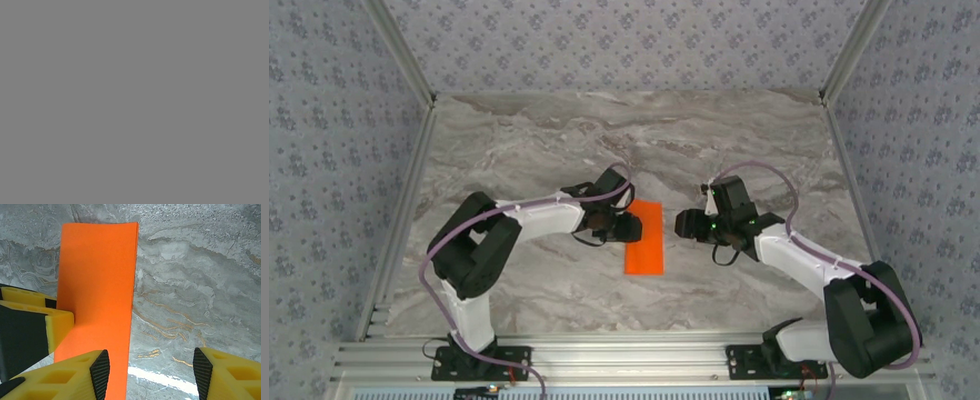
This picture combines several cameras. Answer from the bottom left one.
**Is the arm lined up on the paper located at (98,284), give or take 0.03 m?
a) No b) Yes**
a) No

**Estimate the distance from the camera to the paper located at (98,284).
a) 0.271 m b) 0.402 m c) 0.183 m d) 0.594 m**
c) 0.183 m

